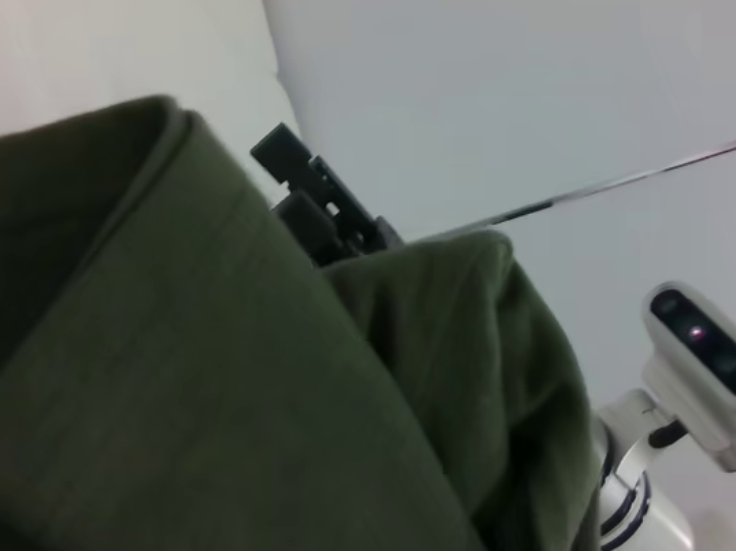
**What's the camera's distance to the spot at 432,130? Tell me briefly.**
That's 73.7 cm.

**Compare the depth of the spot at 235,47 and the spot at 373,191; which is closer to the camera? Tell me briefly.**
The spot at 235,47, it seems.

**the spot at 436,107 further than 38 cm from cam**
Yes

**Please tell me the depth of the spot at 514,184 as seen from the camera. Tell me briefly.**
I'd say 71.7 cm.

